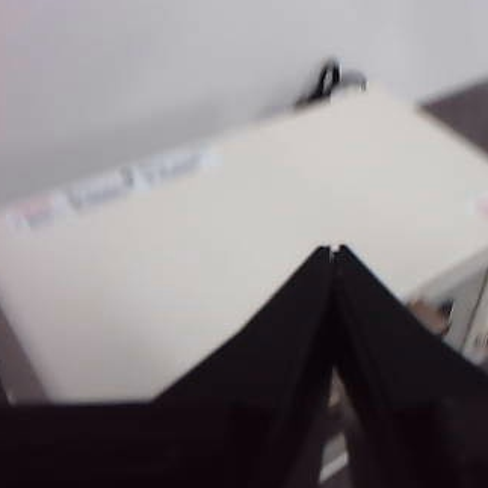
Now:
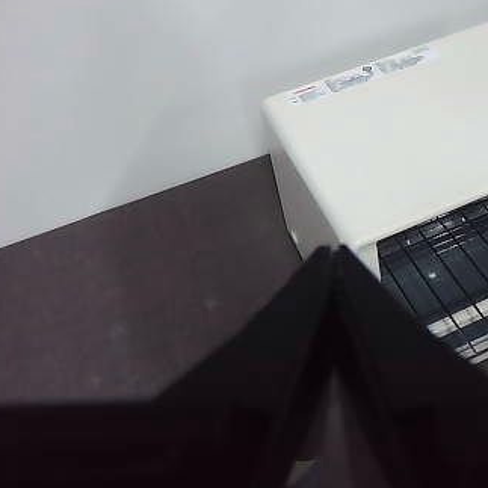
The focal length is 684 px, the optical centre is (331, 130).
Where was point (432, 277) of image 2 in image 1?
hidden
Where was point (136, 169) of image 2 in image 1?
out of view
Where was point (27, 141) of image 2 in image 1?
out of view
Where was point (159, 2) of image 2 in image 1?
out of view
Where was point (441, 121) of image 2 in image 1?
[230, 255]
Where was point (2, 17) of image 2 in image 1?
out of view
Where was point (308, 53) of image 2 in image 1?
[45, 142]
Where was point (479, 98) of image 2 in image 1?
[275, 221]
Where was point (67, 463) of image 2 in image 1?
on the gripper
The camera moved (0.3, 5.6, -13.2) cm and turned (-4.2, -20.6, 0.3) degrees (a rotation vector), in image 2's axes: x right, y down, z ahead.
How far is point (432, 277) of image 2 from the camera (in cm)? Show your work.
Match in image 1: hidden, so can't triangulate
Depth ≈ 66.0 cm
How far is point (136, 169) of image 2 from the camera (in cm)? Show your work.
Match in image 1: out of view, so can't triangulate
Depth ≈ 84.5 cm
